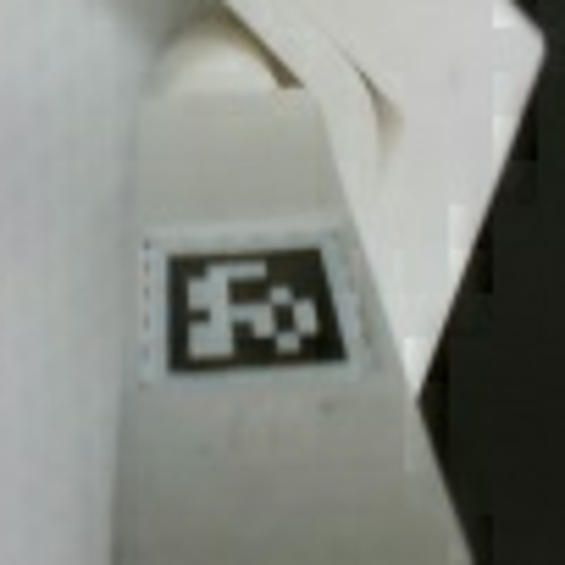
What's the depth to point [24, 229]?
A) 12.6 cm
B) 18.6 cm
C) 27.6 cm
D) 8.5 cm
B) 18.6 cm

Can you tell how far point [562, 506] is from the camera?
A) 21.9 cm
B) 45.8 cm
A) 21.9 cm

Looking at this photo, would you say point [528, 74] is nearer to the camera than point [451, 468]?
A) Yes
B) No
A) Yes

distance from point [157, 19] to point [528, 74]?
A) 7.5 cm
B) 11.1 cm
A) 7.5 cm

